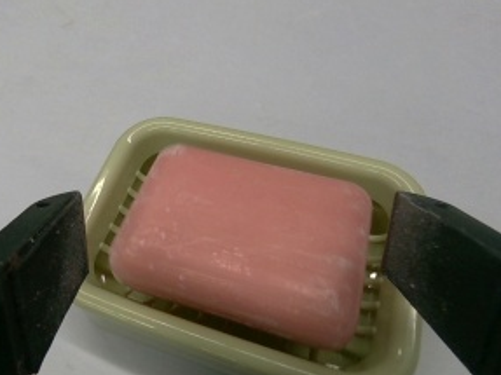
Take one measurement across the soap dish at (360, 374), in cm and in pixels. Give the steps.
Physical size ~ 8.6 cm
Opposite edges: (231, 372), (281, 140)
Size in pixels = sqrt((281 - 231)**2 + (372 - 140)**2) = 237 px
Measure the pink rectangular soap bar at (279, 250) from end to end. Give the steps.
Physical size ~ 7.6 cm
Opposite edges: (127, 213), (363, 271)
Size in pixels = sqrt((363 - 127)**2 + (271 - 213)**2) = 243 px
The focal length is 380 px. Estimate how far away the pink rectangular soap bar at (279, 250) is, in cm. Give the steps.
Distance = focal length * physical size / size in pixels = 380 * 7.6 / 243 = 11.9 cm
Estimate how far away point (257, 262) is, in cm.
11.3
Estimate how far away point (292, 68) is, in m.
0.214
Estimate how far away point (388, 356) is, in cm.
10.9
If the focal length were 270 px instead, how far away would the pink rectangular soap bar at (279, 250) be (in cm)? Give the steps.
Distance = focal length * physical size / size in pixels = 270 * 7.6 / 243 = 8.4 cm
